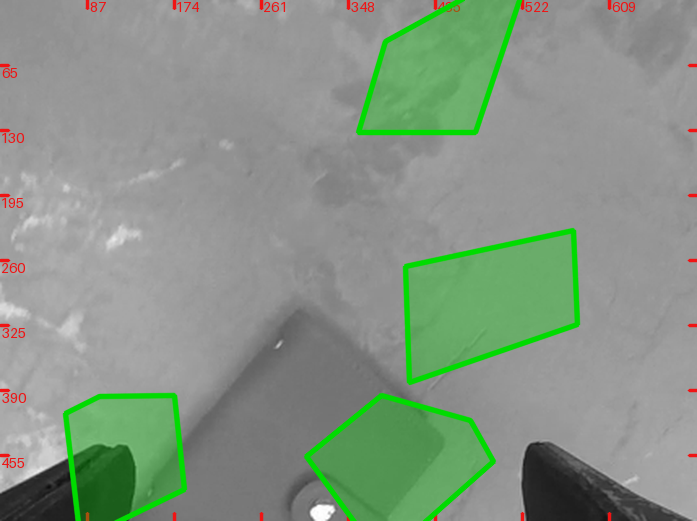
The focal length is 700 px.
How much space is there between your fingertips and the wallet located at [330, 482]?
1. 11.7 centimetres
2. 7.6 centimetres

1.

